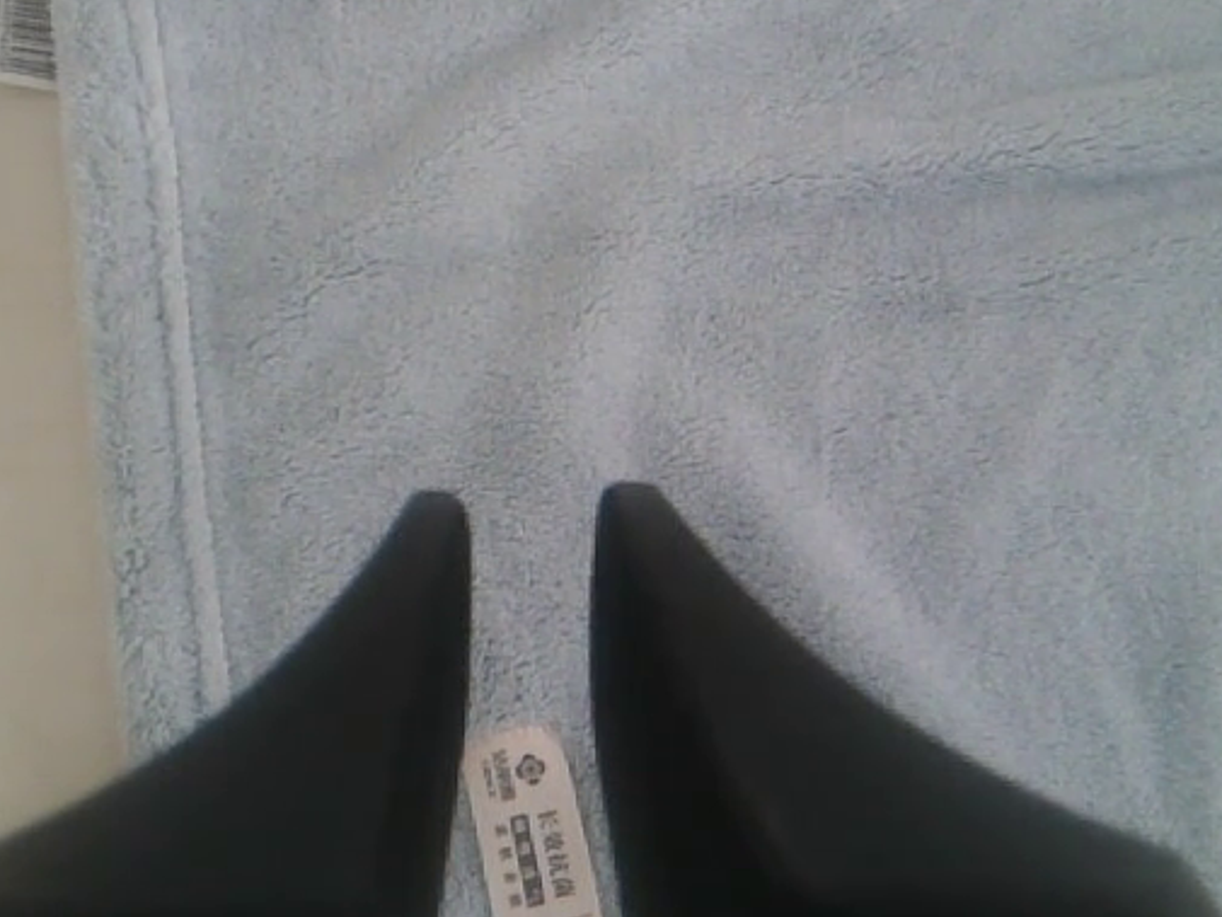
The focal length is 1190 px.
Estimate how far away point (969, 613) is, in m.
0.26
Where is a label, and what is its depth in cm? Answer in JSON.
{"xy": [533, 850], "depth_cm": 24.5}
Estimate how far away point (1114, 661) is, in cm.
25.8
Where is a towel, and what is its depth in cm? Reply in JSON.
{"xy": [814, 158], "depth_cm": 28.6}
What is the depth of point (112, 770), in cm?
24.8
